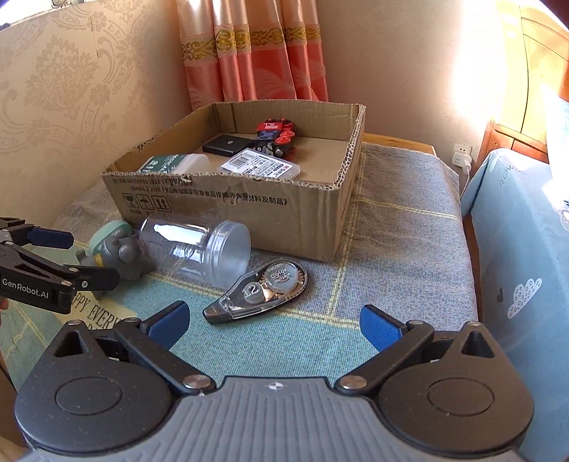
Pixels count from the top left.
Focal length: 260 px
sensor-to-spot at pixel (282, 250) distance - 22.8 cm
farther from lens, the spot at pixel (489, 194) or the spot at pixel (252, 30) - the spot at pixel (489, 194)
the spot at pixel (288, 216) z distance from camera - 19.7 cm
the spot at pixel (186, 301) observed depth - 21.2 cm
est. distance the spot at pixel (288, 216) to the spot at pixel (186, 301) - 11.1 cm
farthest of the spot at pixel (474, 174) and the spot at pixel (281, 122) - the spot at pixel (474, 174)
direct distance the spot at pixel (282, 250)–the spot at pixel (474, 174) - 102.1 cm
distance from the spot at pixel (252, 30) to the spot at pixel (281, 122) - 43.7 cm
